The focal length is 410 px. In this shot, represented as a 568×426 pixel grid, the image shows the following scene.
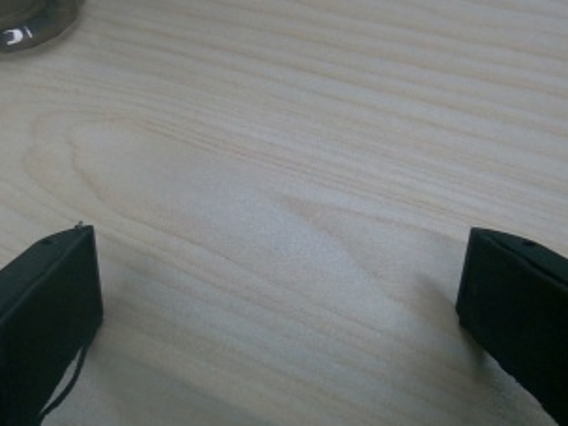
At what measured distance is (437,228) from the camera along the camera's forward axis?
11.9 centimetres

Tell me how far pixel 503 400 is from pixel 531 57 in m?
0.119

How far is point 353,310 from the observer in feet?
0.346

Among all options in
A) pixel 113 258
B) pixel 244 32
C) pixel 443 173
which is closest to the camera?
pixel 113 258

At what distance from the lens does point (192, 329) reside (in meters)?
0.099

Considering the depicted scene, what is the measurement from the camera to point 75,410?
8.8cm

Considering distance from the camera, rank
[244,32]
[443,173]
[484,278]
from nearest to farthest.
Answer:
[484,278] → [443,173] → [244,32]

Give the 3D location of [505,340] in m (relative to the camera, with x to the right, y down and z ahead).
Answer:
(0.041, 0.024, 0.080)

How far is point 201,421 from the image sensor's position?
0.090 meters

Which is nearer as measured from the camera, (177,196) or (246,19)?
(177,196)

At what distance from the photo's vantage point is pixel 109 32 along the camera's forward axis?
14.6 centimetres

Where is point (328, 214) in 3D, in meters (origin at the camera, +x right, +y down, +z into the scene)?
(0.012, 0.001, 0.118)

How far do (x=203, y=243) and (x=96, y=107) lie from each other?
0.061m

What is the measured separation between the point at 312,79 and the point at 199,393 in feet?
0.343

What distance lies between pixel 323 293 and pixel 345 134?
0.174 ft

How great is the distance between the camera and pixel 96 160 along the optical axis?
12.0cm

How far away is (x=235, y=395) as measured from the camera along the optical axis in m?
0.093

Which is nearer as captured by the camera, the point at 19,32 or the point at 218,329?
the point at 218,329

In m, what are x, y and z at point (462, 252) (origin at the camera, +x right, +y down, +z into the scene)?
(0.048, 0.011, 0.116)

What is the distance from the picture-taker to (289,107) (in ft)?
0.444

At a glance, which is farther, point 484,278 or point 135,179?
point 135,179

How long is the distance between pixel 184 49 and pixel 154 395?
114 millimetres

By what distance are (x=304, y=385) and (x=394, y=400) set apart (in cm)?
2.1
